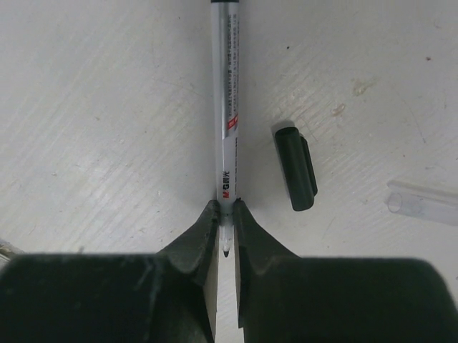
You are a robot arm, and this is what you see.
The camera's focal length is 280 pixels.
<question>Along the image's horizontal axis, which side of the jaws does the black cap at [291, 146] fall on?</question>
<answer>right</answer>
<question>With a reach of 13 cm from the fingertips, would the gripper be able to touch the white marker at [225, 11] without moving the arm?</question>
<answer>yes</answer>
<question>To get to the black cap at [291, 146], does the white marker at [225, 11] need to travel up or down in the frame?</question>
<answer>down</answer>
